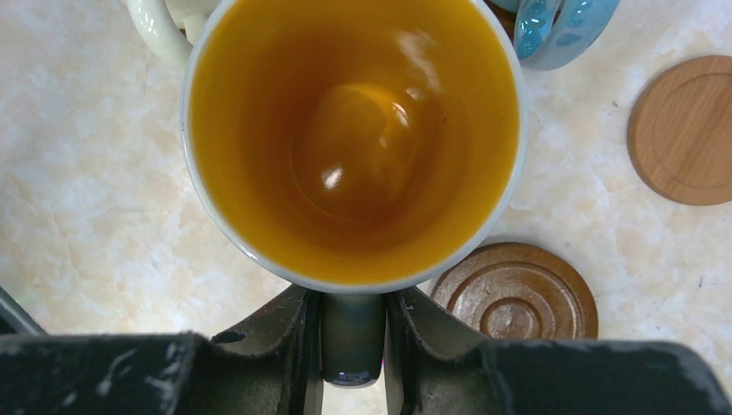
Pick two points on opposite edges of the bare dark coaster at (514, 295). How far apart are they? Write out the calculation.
Physical size ≈ 9.9 cm
Opposite edges: (432, 290), (590, 290)
Size in the image = 590 - 432 = 158 px
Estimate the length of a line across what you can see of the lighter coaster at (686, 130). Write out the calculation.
Physical size ≈ 8.4 cm
Opposite edges: (679, 63), (679, 202)
Size in the image = 202 - 63 = 139 px
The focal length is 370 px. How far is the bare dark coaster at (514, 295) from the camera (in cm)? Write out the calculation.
Distance = focal length × physical size / size in the image = 370 × 9.9 / 158 = 23.2 cm
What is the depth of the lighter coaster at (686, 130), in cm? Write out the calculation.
Distance = focal length × physical size / size in the image = 370 × 8.4 / 139 = 22.4 cm
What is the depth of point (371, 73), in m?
0.139
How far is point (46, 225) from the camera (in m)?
0.267
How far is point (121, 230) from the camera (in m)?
0.264
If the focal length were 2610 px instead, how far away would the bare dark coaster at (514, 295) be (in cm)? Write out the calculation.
Distance = focal length × physical size / size in the image = 2610 × 9.9 / 158 = 163.5 cm
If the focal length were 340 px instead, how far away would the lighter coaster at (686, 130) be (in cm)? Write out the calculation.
Distance = focal length × physical size / size in the image = 340 × 8.4 / 139 = 20.5 cm
